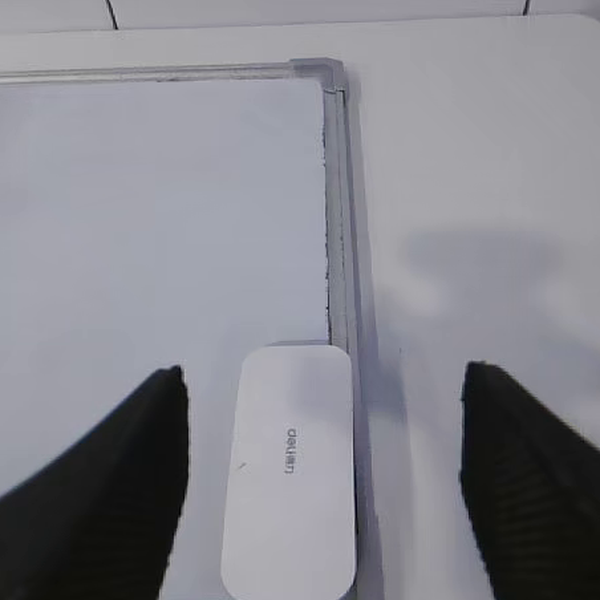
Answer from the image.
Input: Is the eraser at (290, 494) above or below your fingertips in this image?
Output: Below.
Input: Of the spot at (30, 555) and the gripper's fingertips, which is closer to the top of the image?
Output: The gripper's fingertips.
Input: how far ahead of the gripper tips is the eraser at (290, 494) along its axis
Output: 0.138 m.
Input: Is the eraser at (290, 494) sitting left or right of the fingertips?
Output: Left.
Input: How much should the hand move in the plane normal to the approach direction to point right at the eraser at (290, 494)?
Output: Left: 0.013 m, then down: 0.151 m.
